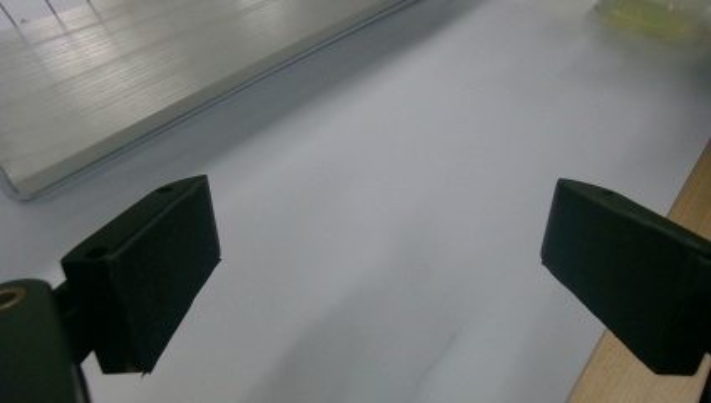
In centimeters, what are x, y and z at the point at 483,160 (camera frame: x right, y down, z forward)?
(7.6, -2.5, 21.5)

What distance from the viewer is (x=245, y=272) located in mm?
164

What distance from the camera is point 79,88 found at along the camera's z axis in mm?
217

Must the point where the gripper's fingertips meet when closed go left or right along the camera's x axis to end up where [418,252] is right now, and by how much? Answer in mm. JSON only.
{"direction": "right", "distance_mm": 20}

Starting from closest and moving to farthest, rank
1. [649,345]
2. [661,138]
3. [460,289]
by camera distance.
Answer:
[649,345] → [460,289] → [661,138]

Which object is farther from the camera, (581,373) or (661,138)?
(661,138)

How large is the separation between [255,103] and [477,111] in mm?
146

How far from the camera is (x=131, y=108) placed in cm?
20.8

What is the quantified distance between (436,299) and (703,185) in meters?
0.194

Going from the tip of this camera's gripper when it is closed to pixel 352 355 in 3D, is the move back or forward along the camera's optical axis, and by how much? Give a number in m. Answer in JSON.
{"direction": "forward", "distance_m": 0.033}

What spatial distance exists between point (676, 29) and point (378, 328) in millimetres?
368

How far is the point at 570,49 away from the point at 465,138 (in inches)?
6.06

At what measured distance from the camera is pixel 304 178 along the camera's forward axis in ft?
0.657

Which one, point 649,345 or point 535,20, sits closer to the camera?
point 649,345

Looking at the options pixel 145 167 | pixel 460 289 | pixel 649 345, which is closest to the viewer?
pixel 649 345

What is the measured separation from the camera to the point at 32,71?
0.224 metres

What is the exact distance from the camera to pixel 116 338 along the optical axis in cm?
6.0

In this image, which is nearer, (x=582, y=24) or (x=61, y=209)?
(x=61, y=209)

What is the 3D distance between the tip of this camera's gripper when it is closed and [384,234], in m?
0.070

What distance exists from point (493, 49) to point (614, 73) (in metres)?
0.092

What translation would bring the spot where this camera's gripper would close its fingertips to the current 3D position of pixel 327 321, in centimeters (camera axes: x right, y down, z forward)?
(-2.2, 4.8, 4.1)

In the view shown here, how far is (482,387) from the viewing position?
0.140m

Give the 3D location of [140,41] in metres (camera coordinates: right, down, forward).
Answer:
(-0.149, -0.111, 0.250)

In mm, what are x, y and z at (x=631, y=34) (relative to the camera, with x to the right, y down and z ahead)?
(240, -146, 314)

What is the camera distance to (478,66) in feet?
0.900

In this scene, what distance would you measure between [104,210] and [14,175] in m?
0.044

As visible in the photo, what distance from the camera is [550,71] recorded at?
0.899ft
